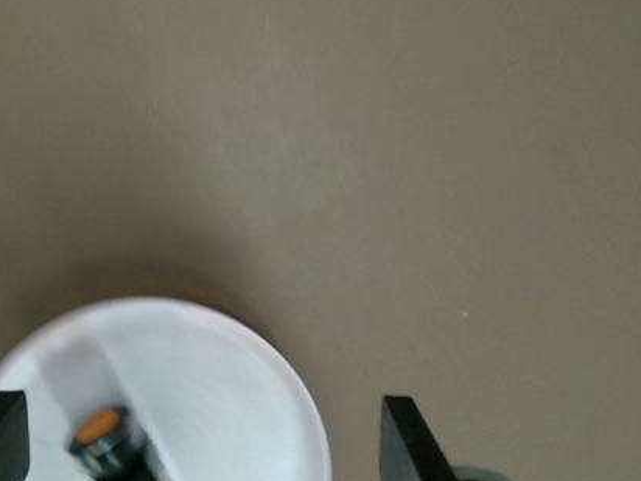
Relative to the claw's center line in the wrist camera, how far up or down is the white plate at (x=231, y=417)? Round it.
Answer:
0.08 metres down
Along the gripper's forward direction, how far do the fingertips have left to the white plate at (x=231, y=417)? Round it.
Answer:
0.15 metres
